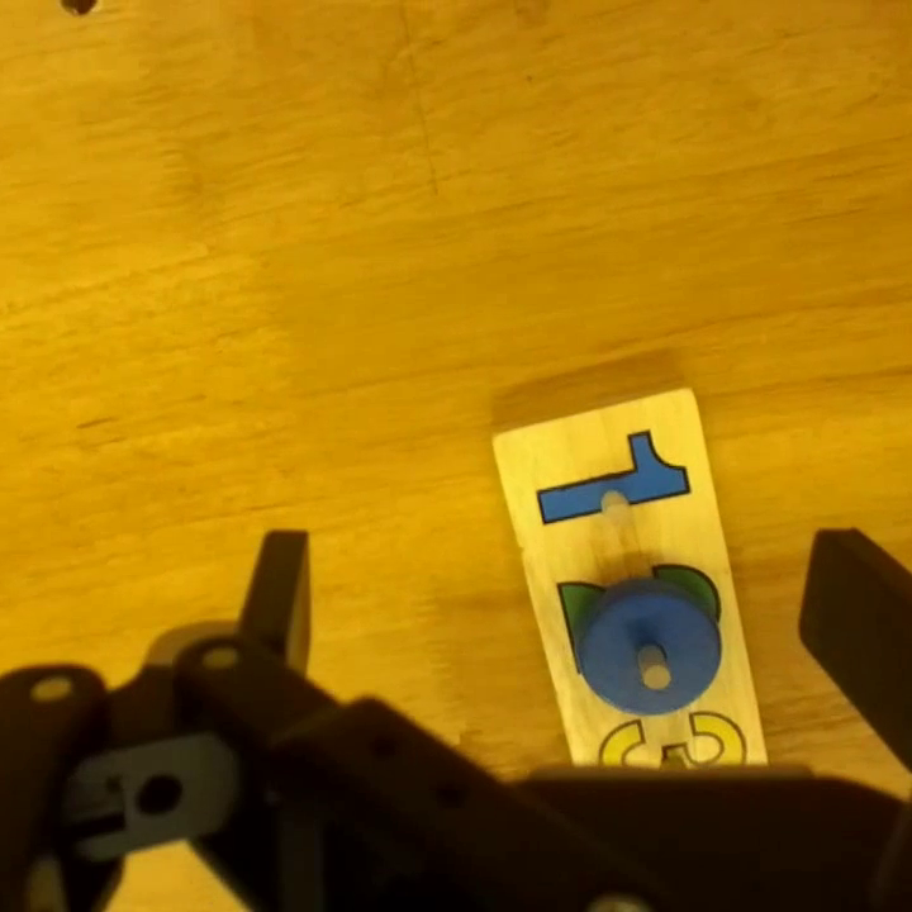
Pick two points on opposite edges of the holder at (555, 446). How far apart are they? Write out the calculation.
True span ~ 5.4 cm
Edges: (531, 601), (729, 563)
Apparent span = sqrt((729 - 531)**2 + (601 - 563)**2) = 202 px
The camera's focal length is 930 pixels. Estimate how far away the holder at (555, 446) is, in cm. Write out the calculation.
Distance from the camera = focal length * true span / apparent span = 930 * 5.4 / 202 = 24.9 cm
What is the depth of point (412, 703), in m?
0.277
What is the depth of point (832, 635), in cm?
15.3
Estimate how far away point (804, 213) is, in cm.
23.0
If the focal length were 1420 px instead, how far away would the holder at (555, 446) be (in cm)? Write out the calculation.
Distance from the camera = focal length * true span / apparent span = 1420 * 5.4 / 202 = 38.0 cm
